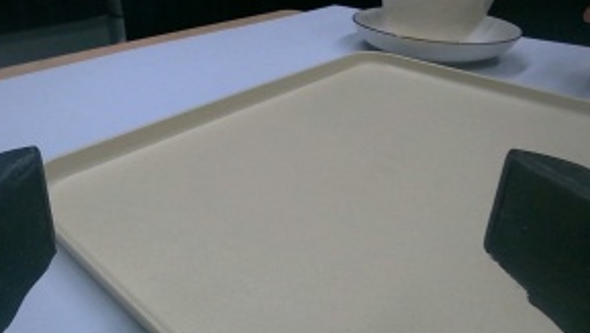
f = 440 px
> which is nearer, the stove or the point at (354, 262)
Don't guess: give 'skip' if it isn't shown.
skip
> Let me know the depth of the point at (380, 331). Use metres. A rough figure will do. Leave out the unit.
0.18
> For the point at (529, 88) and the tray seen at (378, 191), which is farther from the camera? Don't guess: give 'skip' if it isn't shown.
point at (529, 88)
